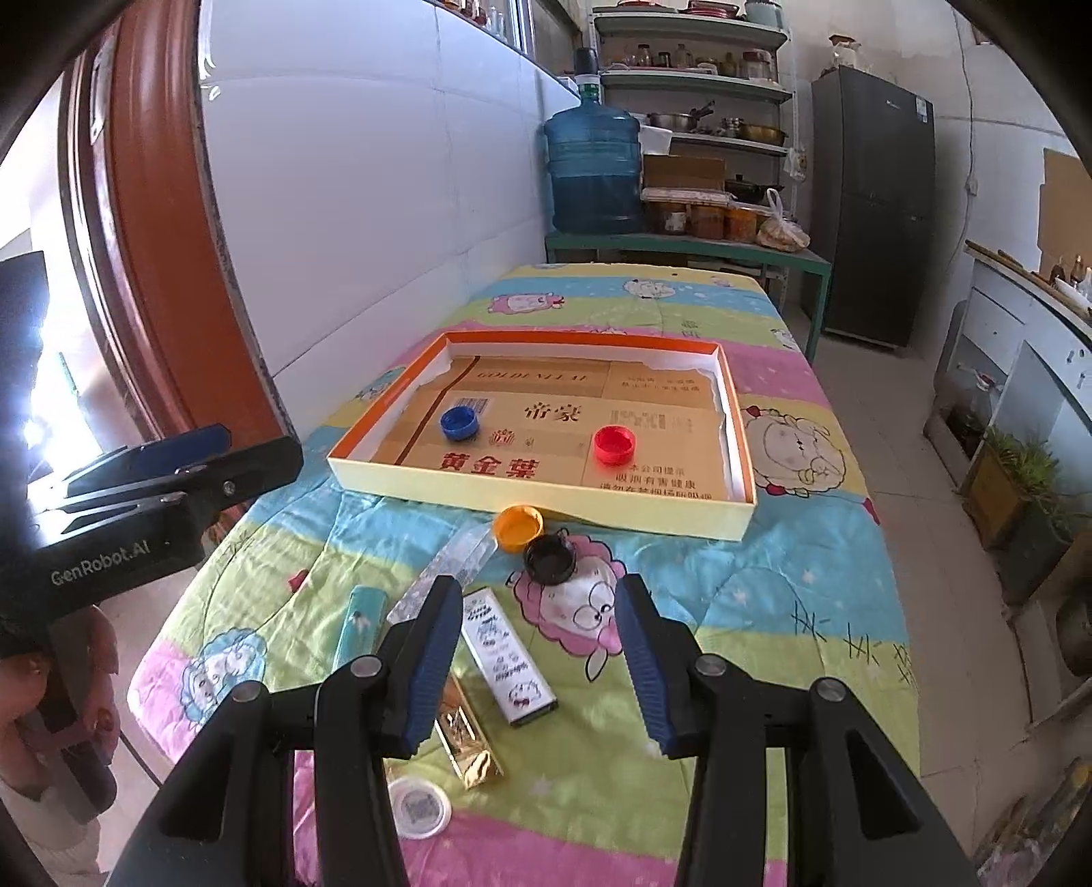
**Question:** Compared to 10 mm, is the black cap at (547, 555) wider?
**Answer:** Yes

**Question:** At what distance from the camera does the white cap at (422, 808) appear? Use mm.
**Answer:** 142 mm

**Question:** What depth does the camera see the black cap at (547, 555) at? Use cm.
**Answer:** 24.1 cm

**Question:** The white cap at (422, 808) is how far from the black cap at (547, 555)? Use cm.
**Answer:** 15.7 cm

